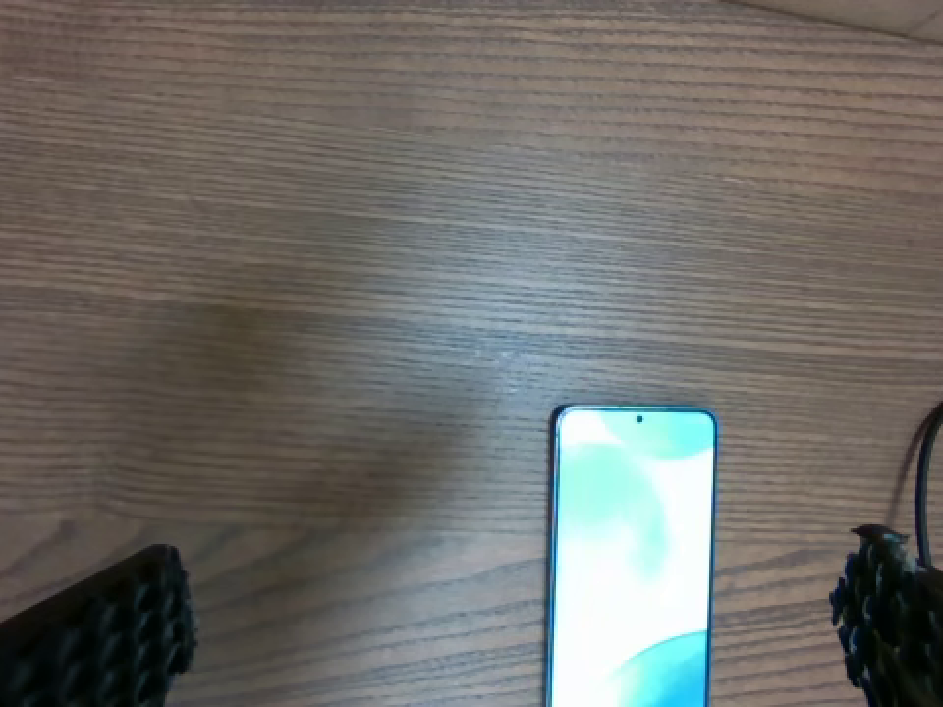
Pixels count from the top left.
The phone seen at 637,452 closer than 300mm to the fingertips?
yes

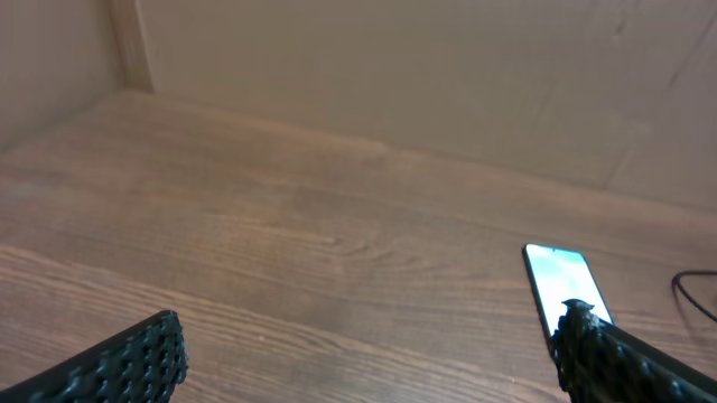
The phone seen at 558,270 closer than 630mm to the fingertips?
yes

